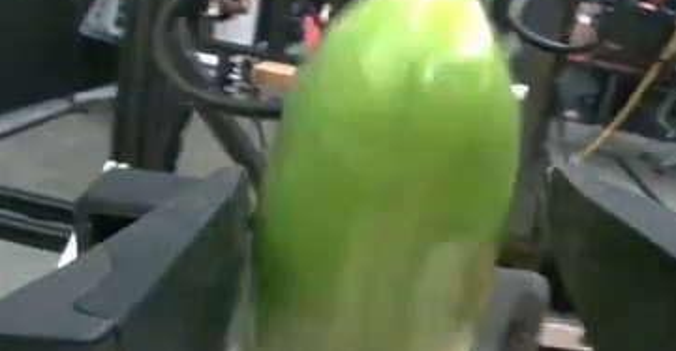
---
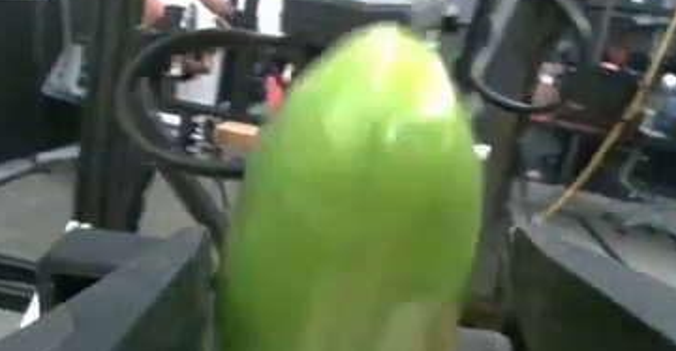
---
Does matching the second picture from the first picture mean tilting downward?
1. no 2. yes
1
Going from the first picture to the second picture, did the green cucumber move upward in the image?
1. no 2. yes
1
